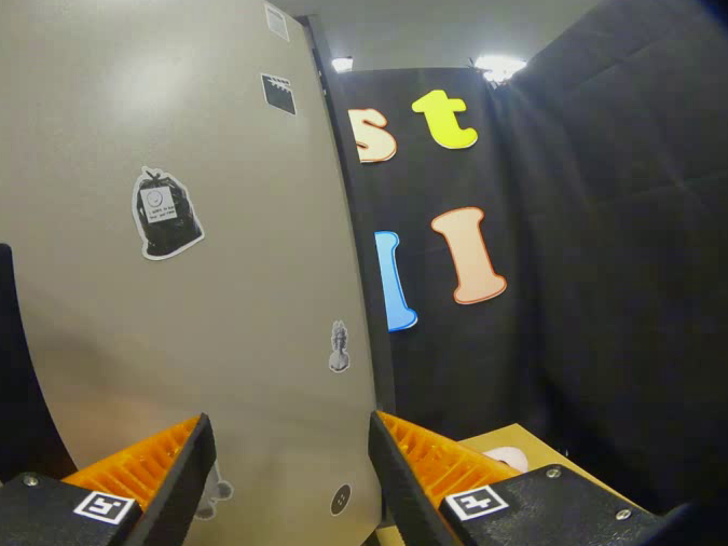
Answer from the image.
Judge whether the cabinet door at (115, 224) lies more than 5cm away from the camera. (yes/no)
yes
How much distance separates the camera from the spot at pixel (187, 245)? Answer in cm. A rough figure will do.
16cm
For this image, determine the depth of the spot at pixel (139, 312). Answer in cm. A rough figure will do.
13cm
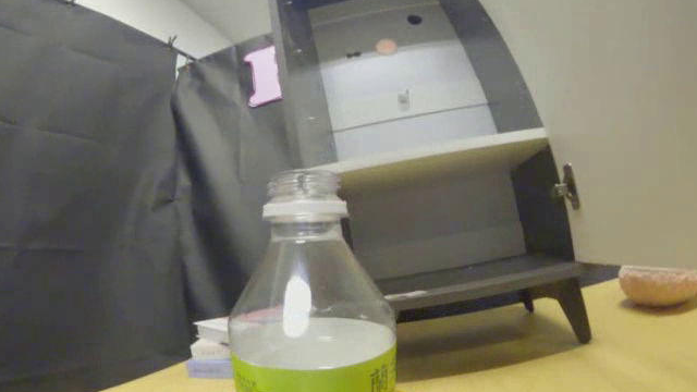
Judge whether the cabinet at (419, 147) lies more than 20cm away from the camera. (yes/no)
yes
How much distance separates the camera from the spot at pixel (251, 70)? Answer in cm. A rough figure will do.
139cm
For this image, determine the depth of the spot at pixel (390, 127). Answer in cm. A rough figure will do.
78cm
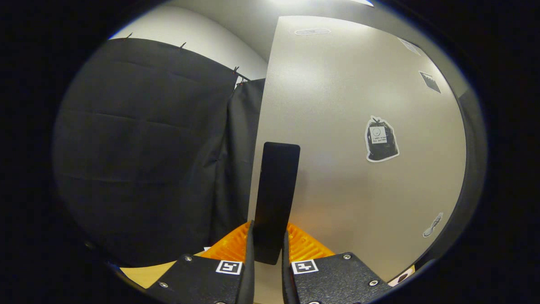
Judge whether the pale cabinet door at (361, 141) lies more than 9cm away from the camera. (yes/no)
yes
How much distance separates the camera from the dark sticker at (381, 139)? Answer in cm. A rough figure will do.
12cm
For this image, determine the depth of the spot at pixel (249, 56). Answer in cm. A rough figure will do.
149cm
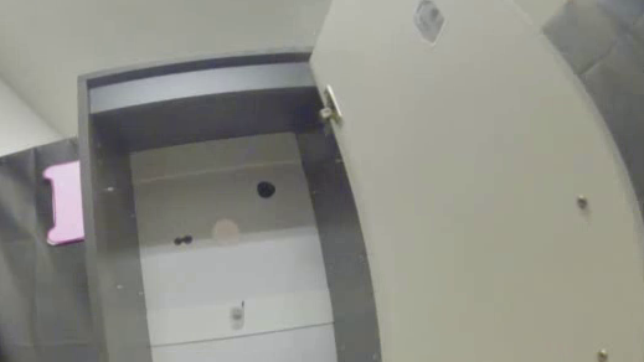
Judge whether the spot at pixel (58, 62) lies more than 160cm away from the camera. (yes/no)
yes
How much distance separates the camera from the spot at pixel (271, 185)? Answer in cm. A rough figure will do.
87cm
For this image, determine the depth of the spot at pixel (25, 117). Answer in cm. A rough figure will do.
243cm
